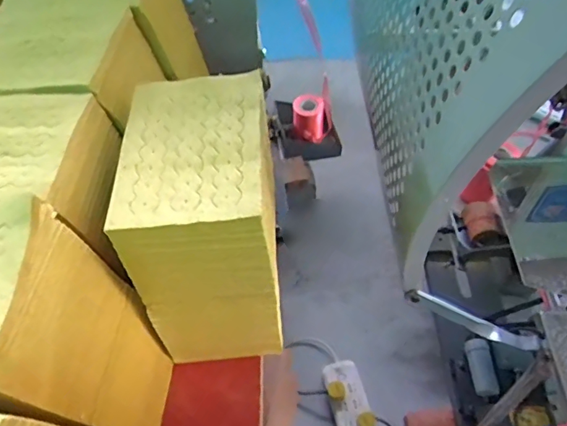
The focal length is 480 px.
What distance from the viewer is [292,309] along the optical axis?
1.439 meters

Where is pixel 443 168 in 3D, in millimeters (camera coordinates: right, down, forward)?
(145, -40, 436)

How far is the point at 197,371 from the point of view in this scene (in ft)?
1.639

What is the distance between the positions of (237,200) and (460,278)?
107.6 centimetres

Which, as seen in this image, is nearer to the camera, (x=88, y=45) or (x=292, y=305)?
(x=88, y=45)

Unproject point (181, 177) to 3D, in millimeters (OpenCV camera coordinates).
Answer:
(-80, -28, 376)

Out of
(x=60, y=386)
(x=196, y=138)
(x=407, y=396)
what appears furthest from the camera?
(x=407, y=396)

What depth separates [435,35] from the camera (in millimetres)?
419

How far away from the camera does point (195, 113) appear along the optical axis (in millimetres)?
414

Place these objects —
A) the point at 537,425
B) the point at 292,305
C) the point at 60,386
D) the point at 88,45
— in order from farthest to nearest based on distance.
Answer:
the point at 292,305, the point at 537,425, the point at 88,45, the point at 60,386

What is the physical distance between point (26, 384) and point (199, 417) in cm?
20.1

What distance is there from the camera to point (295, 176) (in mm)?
1558

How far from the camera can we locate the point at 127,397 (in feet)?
1.421

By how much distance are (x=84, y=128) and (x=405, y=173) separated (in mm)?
301

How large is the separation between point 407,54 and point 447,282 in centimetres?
91.9

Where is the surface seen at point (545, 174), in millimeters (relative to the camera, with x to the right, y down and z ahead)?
(478, -69, 880)

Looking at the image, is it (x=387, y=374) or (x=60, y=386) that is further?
(x=387, y=374)

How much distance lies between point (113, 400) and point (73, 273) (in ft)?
0.403

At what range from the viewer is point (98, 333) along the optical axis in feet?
1.283

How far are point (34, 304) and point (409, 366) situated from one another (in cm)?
122.1

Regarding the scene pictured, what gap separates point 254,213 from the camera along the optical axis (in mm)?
343

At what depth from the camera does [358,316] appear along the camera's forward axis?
1.438 m

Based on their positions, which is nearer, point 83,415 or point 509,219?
point 83,415
